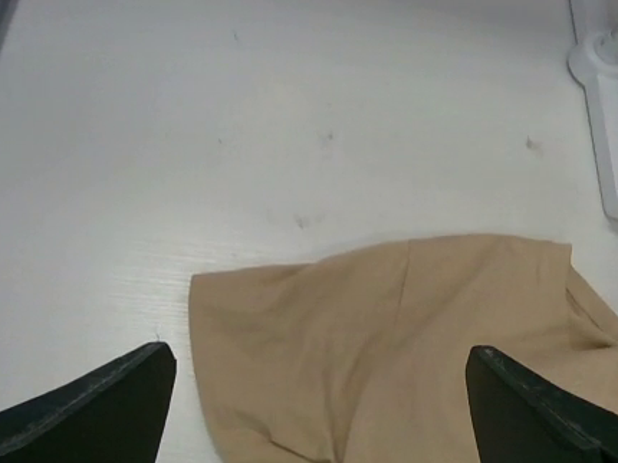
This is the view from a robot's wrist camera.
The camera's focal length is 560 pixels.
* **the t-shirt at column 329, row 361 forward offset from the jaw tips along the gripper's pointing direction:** 5.7 inches
